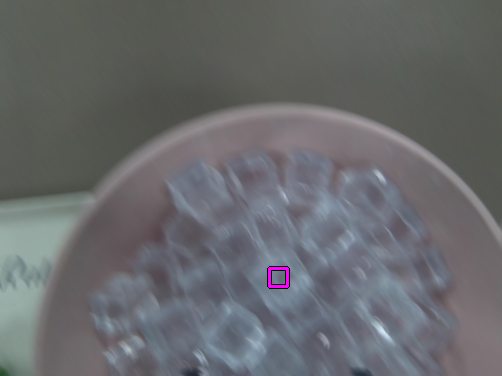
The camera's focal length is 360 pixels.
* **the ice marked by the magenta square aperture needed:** 2.6cm
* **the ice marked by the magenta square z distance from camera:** 17.7cm
